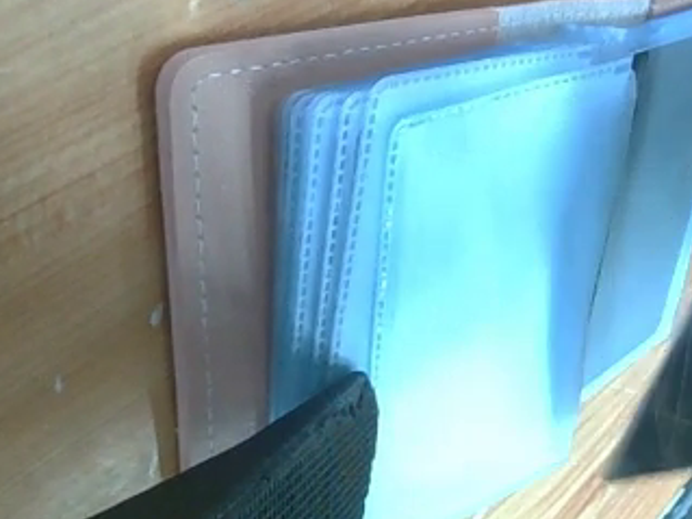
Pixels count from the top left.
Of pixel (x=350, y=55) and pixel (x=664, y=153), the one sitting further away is pixel (x=664, y=153).
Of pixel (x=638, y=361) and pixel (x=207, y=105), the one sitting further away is pixel (x=638, y=361).
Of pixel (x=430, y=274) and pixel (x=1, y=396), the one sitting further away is pixel (x=430, y=274).
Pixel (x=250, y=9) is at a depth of five inches.
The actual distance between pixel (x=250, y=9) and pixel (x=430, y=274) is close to two inches.
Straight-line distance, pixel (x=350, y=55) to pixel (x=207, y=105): one inch.
